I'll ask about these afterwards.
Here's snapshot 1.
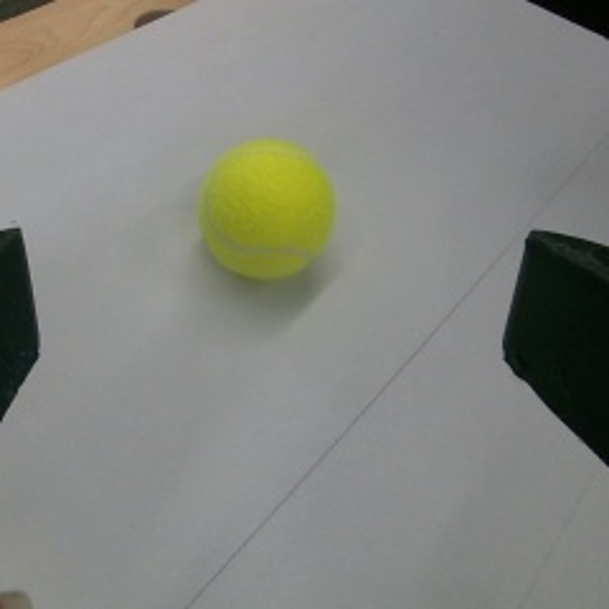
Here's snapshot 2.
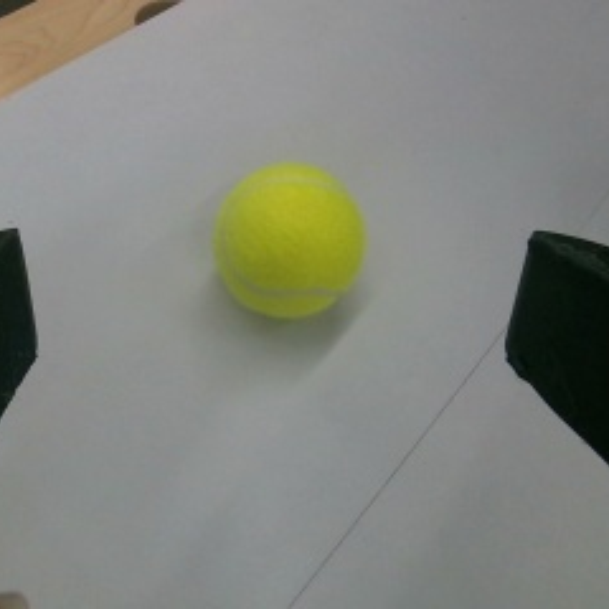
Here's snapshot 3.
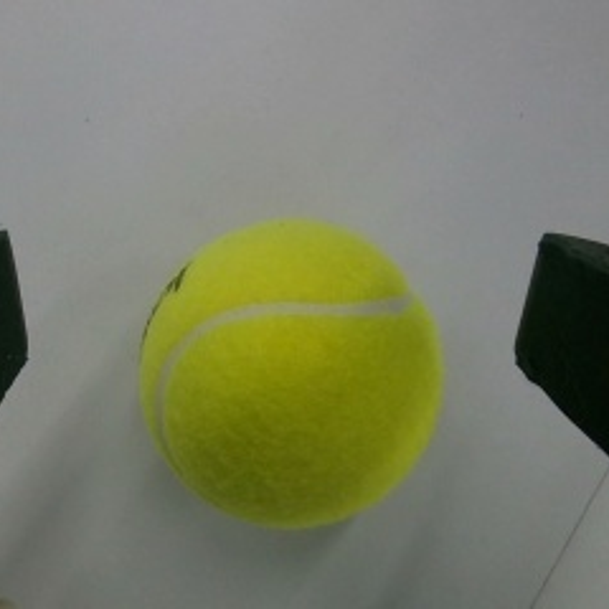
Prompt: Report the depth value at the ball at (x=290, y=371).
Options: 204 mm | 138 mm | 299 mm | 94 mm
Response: 94 mm

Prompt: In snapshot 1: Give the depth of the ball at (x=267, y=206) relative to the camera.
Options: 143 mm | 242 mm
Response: 242 mm

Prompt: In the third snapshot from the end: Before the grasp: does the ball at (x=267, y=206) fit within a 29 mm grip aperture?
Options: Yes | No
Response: No

